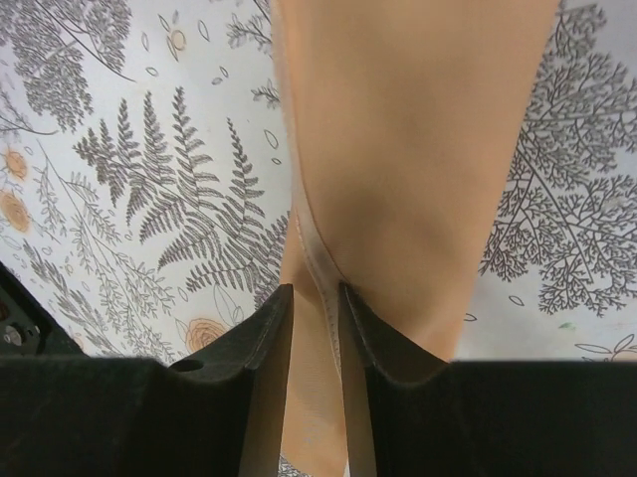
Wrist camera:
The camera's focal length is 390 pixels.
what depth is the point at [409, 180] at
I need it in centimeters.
13.7 centimeters
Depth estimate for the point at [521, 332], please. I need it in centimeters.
14.6 centimeters
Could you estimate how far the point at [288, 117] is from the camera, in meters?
0.155 meters
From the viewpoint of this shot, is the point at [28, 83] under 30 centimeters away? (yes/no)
Yes
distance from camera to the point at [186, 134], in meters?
0.180 meters
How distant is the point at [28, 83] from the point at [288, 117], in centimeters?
16.7 centimeters
